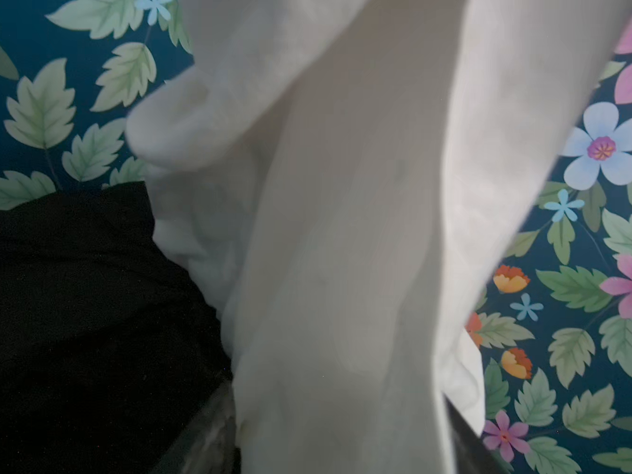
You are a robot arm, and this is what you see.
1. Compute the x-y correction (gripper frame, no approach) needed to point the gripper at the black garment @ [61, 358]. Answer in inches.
Shift 6 in to the left and 2 in down.
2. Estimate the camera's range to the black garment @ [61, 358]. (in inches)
That's 7 in.
